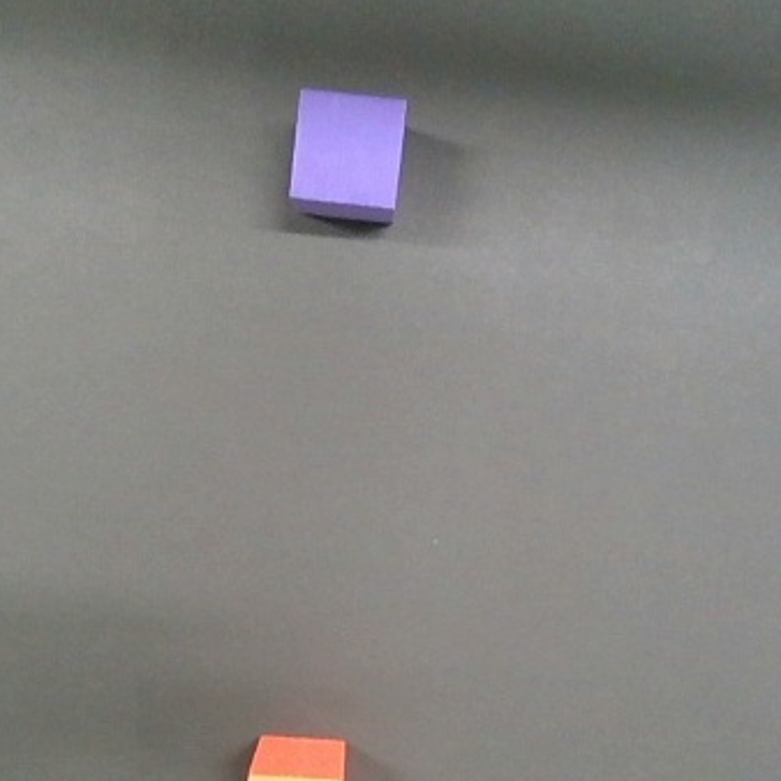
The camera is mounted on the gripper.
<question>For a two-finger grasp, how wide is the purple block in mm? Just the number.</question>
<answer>62</answer>
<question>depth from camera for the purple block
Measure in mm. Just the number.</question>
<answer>503</answer>
